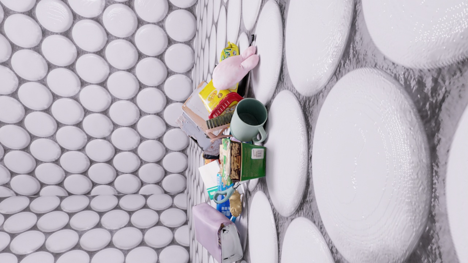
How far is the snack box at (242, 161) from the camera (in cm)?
87.9
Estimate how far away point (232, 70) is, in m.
0.951
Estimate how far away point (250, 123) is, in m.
0.843
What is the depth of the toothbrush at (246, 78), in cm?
104.1
